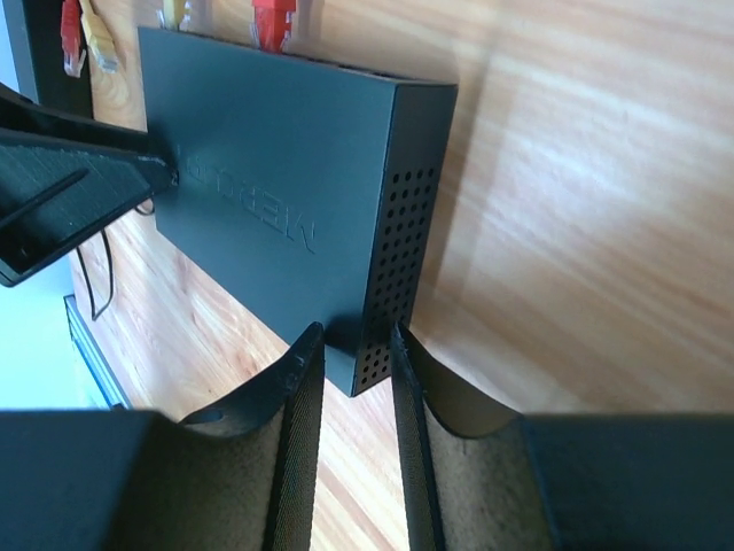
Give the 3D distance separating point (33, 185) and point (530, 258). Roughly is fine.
20 centimetres
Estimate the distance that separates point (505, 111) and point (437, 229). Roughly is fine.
4 centimetres
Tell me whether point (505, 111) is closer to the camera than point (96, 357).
yes
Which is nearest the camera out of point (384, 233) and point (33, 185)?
point (384, 233)
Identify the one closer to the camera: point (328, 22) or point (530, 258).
point (530, 258)
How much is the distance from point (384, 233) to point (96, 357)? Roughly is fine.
61 centimetres
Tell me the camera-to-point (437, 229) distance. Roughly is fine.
14 centimetres
